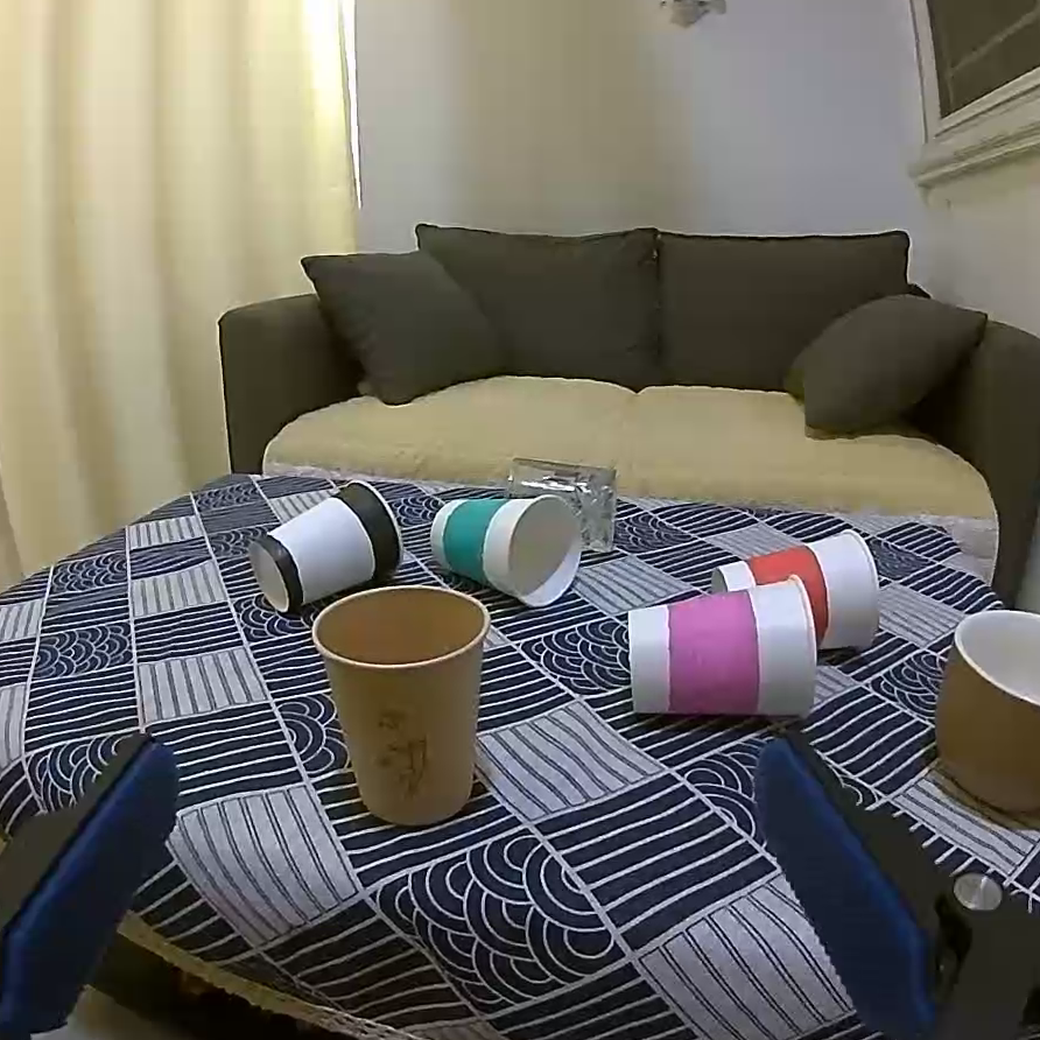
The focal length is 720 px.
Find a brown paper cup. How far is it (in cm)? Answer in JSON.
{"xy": [394, 700], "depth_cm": 26.2}
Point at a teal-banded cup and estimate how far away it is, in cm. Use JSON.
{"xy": [517, 547], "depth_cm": 46.4}
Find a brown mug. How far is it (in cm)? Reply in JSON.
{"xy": [1009, 758], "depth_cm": 23.5}
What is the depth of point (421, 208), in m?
1.664
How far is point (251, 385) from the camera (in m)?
1.168
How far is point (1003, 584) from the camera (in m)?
0.851
